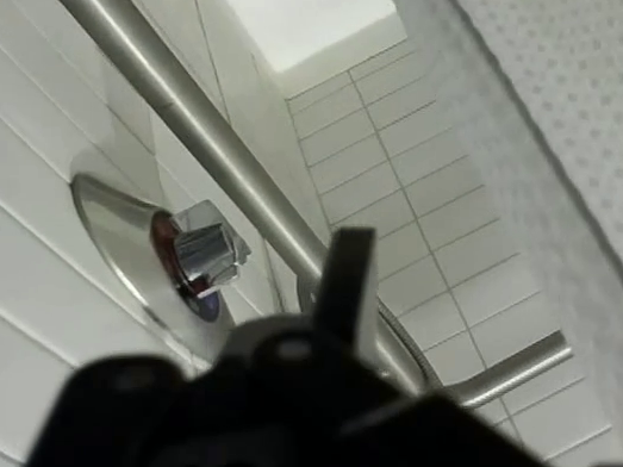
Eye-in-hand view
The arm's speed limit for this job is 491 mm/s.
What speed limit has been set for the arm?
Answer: The arm's speed limit is 491 mm/s.
Compute the norm of the vector from the steel grab bar at column 163, row 86 to the spot at pixel column 74, row 251.
Answer: 6.4 inches
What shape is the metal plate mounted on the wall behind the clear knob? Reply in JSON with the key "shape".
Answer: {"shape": "round"}
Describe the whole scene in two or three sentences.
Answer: The tilted view shows a shower area with white tiled walls, metal bars and a valve with a clear knob on a round metal plate. A pale, dotted curtain-like sheet hangs on the right. Dark, blurry parts of the gripper fill the bottom of the foreground.
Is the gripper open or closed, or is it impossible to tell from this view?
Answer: It can't be told clearly, because the gripper is dark and blurry in this view.
